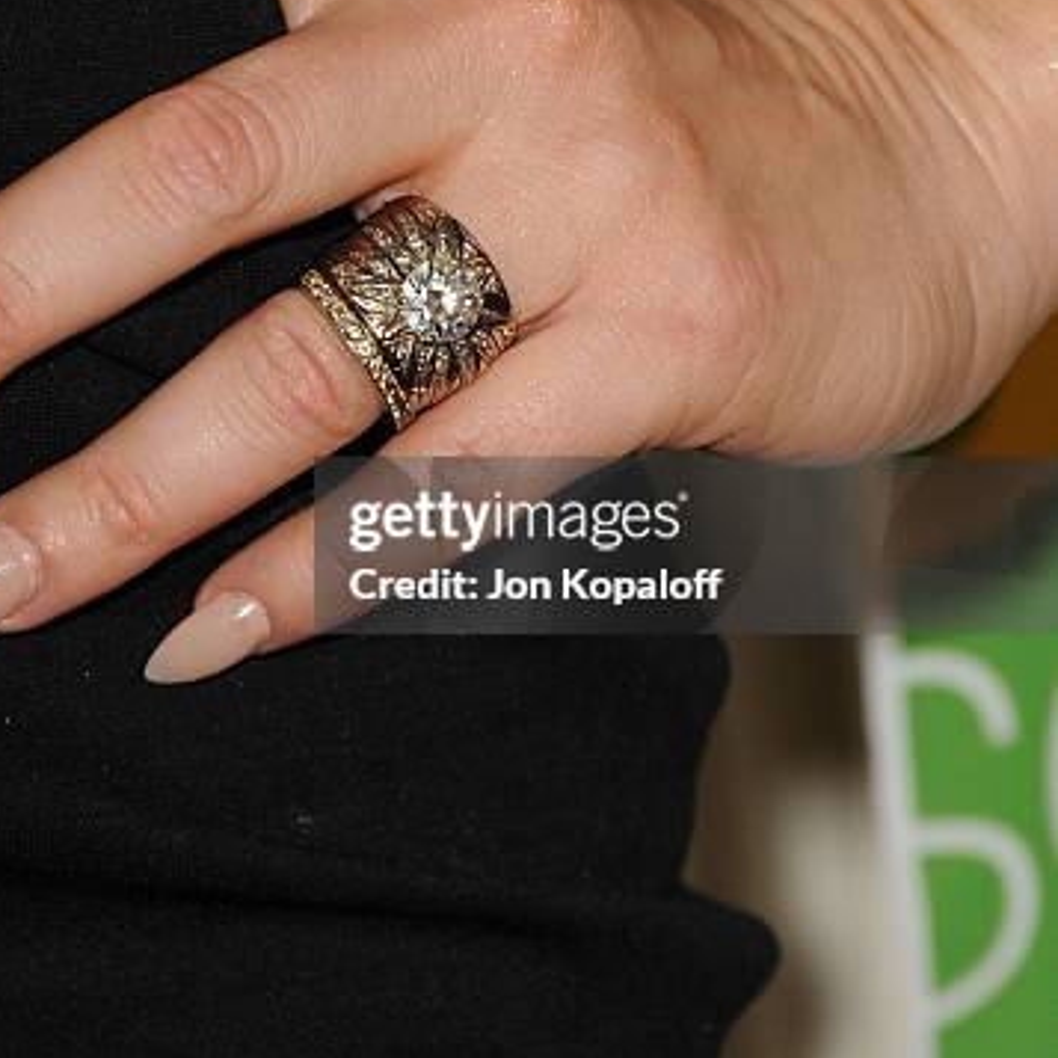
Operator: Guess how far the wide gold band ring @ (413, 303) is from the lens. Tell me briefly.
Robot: It's roughly 37.8 cm from the lens.
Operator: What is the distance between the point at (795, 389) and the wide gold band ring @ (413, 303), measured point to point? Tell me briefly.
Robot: approx 5.1 cm
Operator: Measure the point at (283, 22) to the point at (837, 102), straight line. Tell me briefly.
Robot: approx 6.8 cm
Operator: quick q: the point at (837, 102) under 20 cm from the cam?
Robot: No
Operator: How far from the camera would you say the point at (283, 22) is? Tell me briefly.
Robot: About 38.2 cm from the camera.
